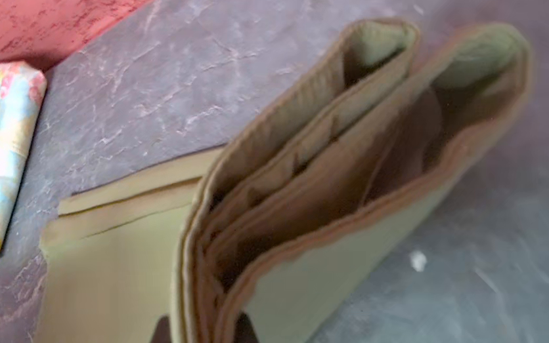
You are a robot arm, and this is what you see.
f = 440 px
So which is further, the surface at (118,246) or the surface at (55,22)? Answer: surface at (55,22)
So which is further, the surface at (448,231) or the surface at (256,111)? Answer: surface at (256,111)
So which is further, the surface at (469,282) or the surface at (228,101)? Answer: surface at (228,101)
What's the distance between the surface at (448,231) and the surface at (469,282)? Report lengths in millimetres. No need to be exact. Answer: 21
